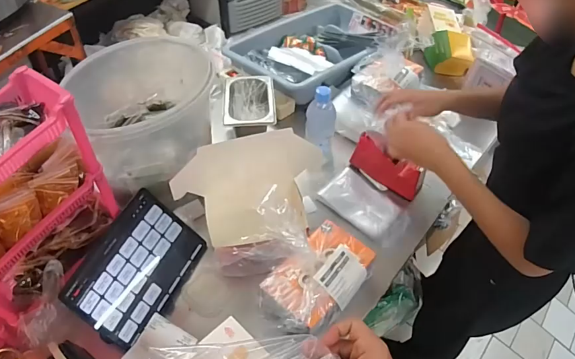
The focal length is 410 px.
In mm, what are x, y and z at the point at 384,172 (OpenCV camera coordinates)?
(201, -19, 838)

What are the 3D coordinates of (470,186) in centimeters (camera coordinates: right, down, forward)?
(26.5, 0.2, 55.0)

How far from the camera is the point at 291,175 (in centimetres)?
77.7

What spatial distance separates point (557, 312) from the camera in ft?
5.151

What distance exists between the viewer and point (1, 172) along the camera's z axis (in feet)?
1.455

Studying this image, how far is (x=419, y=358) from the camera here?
1.185 meters

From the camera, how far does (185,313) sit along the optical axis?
0.662m

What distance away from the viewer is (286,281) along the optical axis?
2.058 feet

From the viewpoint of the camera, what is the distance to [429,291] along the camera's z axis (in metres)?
1.108

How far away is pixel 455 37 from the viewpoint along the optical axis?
3.839 ft

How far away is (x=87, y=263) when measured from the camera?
1.939 feet
